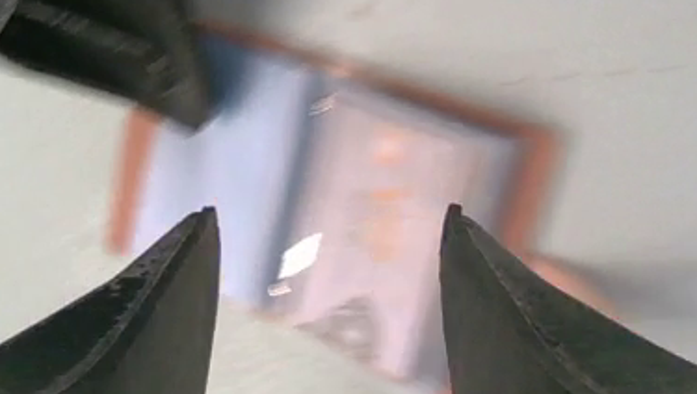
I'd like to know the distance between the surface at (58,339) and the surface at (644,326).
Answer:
21.5 cm
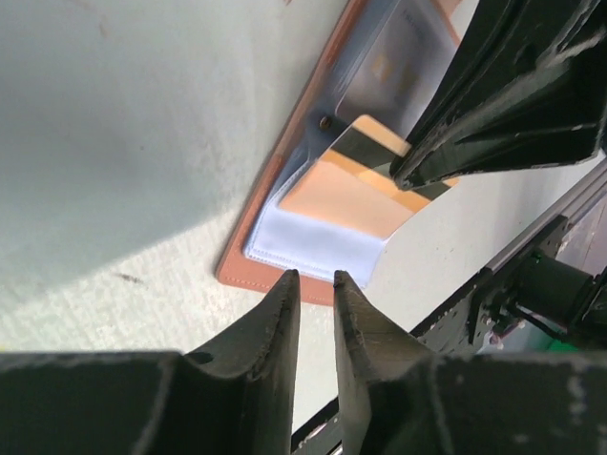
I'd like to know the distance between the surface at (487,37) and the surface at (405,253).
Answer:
16.0 cm
